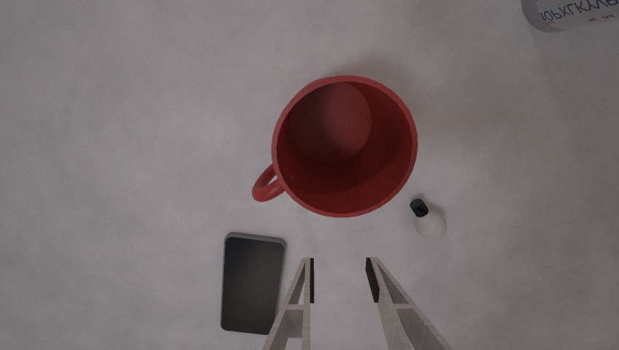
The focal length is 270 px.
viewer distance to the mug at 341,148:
10.3 inches
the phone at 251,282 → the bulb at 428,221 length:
8.2 inches
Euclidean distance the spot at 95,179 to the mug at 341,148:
10.1 inches
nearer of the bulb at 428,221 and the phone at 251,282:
the bulb
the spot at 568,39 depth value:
9.2 inches
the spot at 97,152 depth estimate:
10.6 inches
